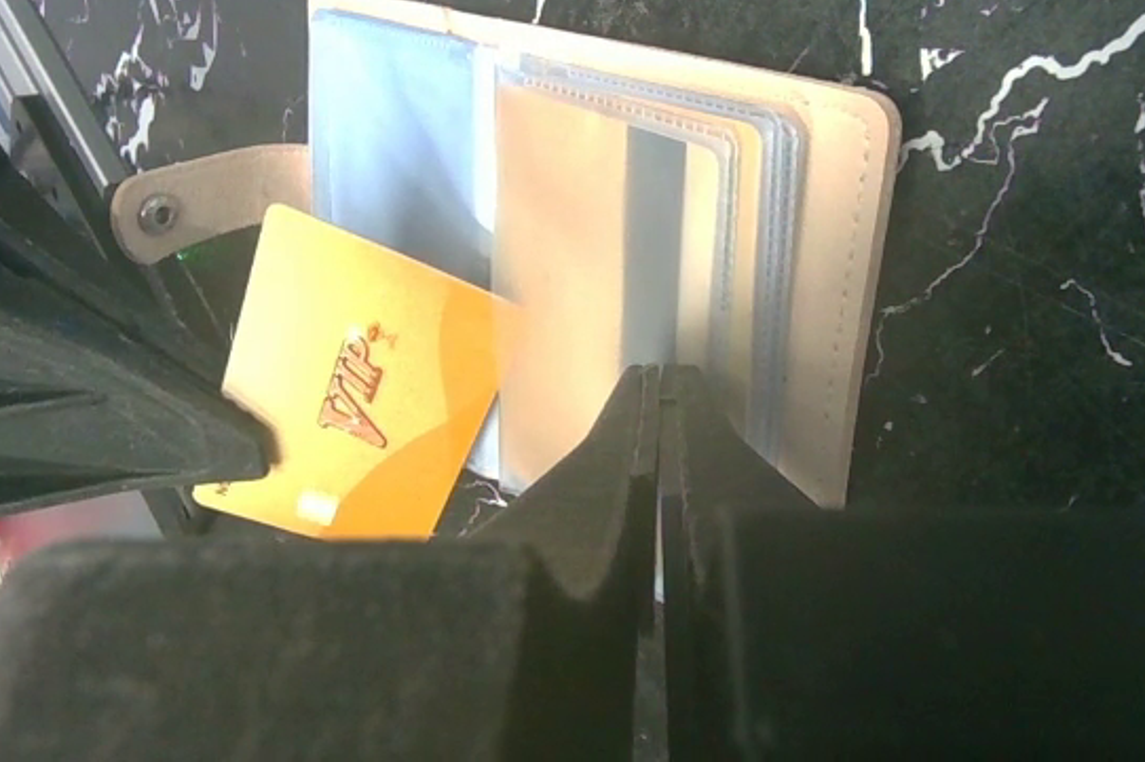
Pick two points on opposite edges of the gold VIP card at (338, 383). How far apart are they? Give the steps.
True size ≈ 5.4 cm
Edges: (231, 352), (481, 424)
Apparent size = √((481 - 231)² + (424 - 352)²) = 260 px
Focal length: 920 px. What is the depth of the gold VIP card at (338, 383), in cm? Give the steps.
Distance from the camera = focal length · true size / apparent size = 920 · 5.4 / 260 = 19.1 cm
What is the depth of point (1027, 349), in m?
0.12
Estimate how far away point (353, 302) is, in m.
0.18
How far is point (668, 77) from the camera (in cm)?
14.9
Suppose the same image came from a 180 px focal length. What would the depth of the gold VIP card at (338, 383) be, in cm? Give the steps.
Distance from the camera = focal length · true size / apparent size = 180 · 5.4 / 260 = 3.7 cm
